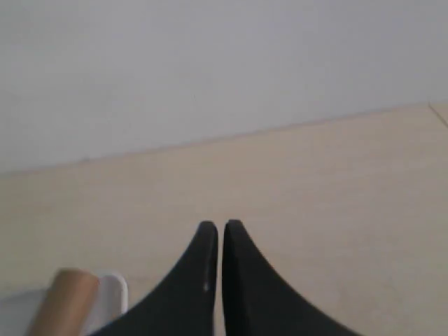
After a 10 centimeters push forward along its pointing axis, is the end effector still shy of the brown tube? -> yes
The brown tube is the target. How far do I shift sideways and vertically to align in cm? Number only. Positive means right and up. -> (-16.6, -21.5)
